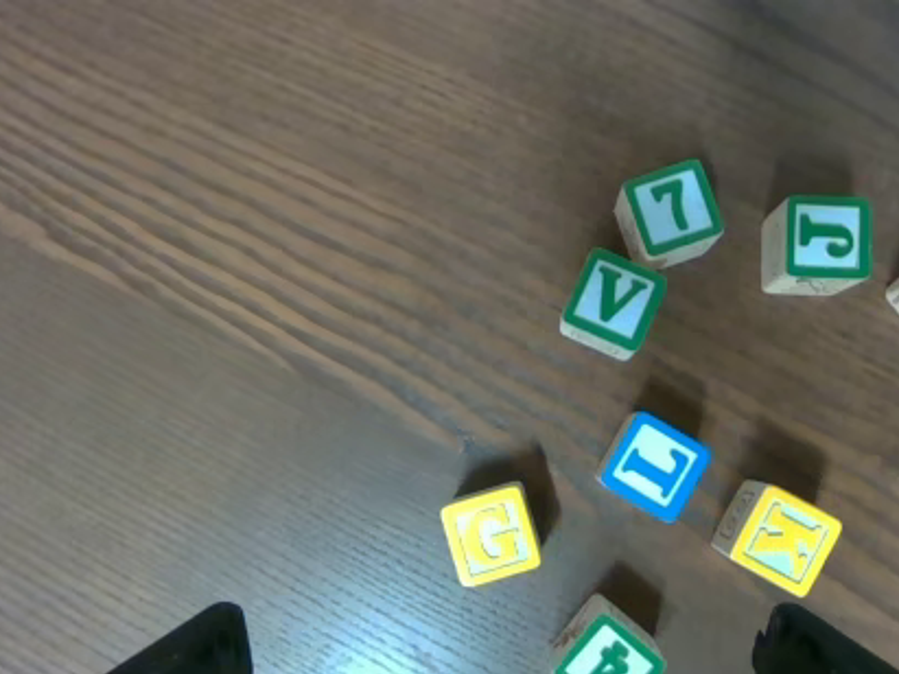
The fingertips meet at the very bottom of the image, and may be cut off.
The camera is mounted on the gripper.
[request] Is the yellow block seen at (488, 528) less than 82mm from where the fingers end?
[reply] No
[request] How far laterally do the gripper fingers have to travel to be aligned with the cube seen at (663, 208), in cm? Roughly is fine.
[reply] 6cm right
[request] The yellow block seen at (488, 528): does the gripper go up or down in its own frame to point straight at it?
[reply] Down
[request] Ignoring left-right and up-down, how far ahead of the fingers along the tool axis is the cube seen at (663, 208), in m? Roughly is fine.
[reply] About 0.19m
